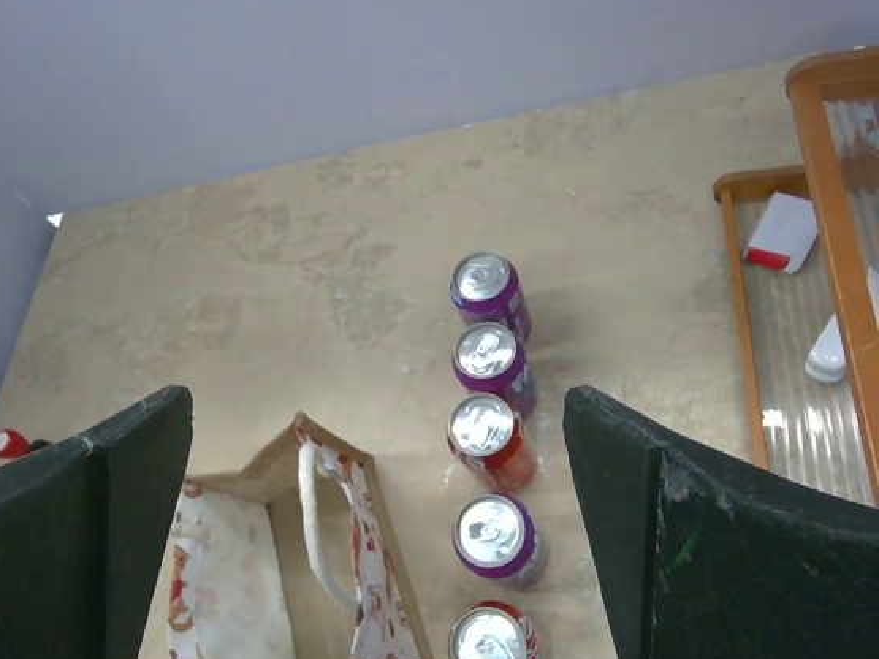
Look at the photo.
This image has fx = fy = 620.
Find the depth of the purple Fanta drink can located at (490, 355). 53.6 centimeters.
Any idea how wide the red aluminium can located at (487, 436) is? roughly 6.0 centimeters
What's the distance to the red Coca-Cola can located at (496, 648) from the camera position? The depth is 43.4 centimeters.
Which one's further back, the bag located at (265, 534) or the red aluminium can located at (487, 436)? The bag.
